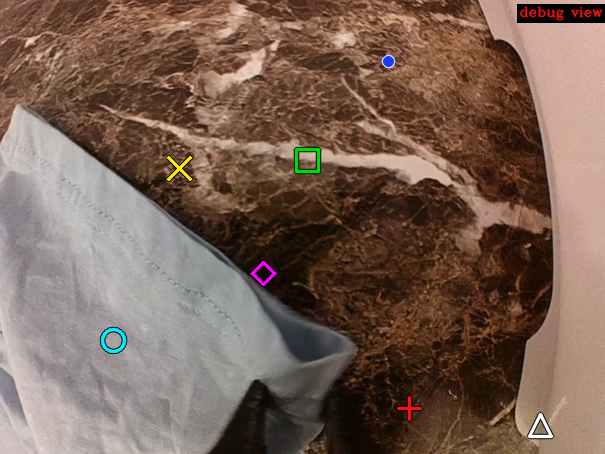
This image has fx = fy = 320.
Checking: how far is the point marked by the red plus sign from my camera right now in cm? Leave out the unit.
9.4
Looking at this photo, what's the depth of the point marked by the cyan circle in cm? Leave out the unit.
9.0
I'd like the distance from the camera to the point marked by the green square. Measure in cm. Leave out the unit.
10.2
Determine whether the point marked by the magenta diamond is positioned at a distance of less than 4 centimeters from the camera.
Nope.
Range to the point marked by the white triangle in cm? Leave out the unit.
7.2
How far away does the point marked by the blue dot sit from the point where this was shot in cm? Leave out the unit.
10.3
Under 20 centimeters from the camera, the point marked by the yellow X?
Yep.
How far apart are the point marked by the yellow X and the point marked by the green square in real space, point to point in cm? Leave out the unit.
4.3
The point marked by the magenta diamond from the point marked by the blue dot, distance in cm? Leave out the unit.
8.6
